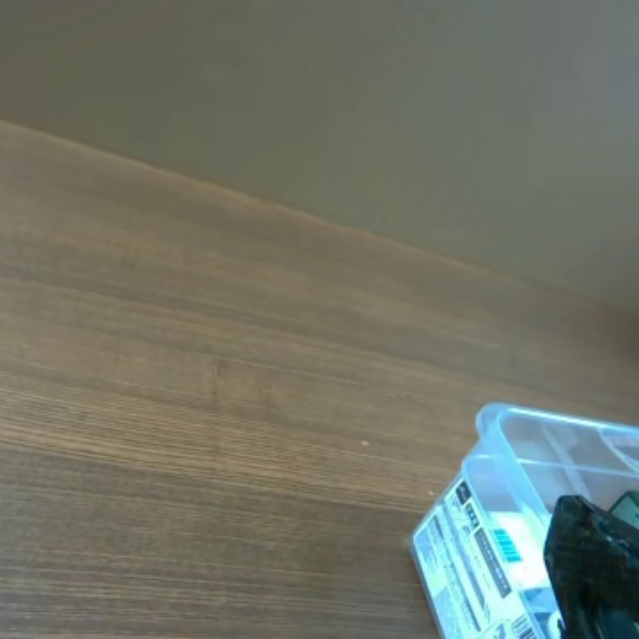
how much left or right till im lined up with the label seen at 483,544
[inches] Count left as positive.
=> -3.8
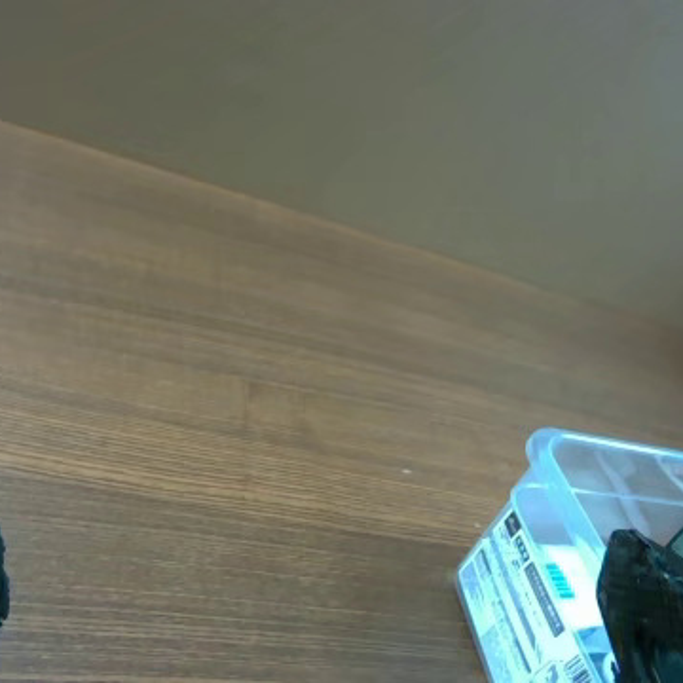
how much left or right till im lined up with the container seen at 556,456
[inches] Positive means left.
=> -4.5
